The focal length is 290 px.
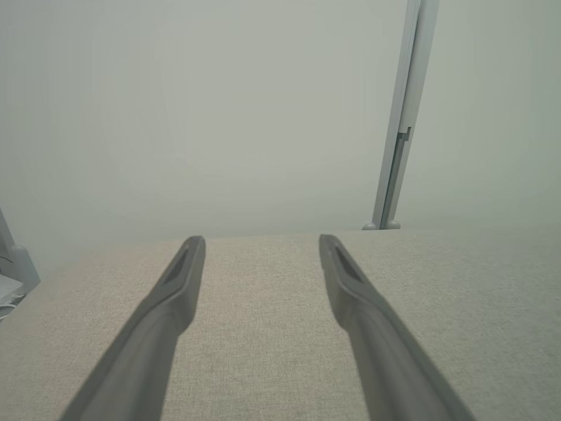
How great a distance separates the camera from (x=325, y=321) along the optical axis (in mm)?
300

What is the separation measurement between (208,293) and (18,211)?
0.649 m

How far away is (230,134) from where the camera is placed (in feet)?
2.225

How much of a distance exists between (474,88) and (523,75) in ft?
0.425

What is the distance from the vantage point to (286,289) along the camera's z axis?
0.349m

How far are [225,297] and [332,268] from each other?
27.1 centimetres

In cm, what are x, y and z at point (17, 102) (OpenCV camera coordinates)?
(-56.1, -23.2, 57.1)

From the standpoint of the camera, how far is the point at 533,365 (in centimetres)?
25.6

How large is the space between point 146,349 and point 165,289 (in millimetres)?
19

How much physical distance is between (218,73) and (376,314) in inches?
26.07

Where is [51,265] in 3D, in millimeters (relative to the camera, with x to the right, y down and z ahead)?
(-617, 146, 722)

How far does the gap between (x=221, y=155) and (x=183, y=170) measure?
10.0 cm

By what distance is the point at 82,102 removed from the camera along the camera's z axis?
596 millimetres

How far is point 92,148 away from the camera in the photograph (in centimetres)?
63.4

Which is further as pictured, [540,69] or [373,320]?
[540,69]

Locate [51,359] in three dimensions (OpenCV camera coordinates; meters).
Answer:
(-0.222, 0.145, 0.253)

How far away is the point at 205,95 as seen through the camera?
25.09 inches

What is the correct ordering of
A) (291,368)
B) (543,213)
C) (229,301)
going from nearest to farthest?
1. (291,368)
2. (229,301)
3. (543,213)

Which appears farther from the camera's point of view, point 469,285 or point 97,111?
point 97,111

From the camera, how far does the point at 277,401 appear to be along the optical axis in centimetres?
22.2

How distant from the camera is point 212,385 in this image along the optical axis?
232 millimetres

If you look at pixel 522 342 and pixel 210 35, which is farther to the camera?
pixel 210 35

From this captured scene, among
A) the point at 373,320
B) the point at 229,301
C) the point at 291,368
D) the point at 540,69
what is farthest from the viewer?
the point at 540,69
